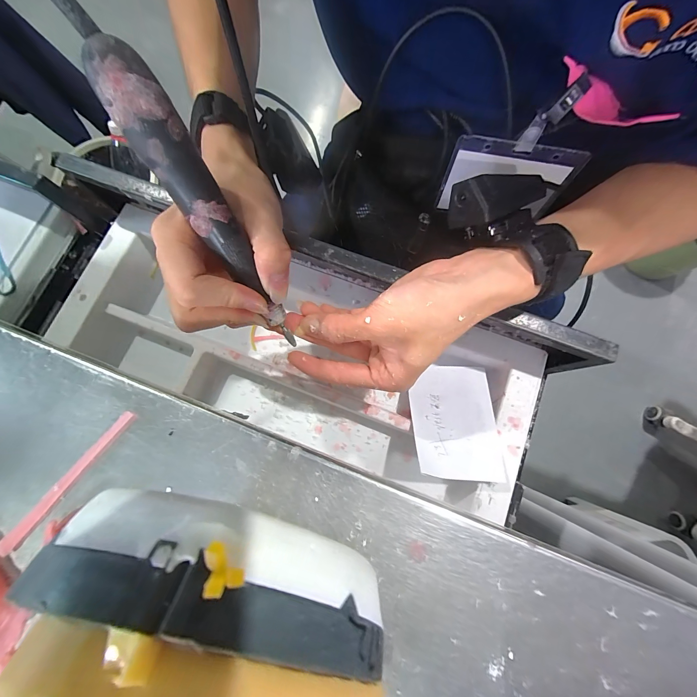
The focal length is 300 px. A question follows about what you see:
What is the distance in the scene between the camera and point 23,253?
304 millimetres

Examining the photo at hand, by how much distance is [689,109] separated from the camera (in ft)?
0.608

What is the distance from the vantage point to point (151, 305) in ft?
1.084

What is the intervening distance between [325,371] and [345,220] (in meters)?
0.223

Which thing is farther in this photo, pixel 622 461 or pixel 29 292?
pixel 622 461

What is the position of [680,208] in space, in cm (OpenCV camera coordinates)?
(22.7, -9.6, 20.5)

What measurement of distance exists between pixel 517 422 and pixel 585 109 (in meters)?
0.235

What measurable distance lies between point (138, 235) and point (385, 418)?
0.311 meters

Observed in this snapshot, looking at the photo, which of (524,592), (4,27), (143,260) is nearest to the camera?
(524,592)

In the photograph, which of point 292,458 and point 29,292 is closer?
point 292,458

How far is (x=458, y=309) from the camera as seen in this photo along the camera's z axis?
179mm

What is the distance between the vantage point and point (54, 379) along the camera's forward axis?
5.38 inches

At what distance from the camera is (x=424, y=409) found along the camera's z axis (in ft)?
0.907

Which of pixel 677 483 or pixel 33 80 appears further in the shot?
pixel 677 483

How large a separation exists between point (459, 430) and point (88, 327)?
0.365m

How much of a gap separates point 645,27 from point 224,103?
251 millimetres

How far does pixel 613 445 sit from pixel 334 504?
4.099 feet

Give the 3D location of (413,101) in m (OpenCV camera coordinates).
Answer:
(0.057, -0.218, 0.265)

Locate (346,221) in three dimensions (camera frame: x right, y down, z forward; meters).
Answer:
(-0.002, -0.154, 0.362)

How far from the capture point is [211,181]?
6.31 inches

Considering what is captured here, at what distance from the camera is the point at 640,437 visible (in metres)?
0.939

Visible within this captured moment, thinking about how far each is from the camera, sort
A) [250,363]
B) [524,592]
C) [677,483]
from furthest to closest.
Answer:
[677,483]
[250,363]
[524,592]

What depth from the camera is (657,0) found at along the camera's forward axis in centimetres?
14.9
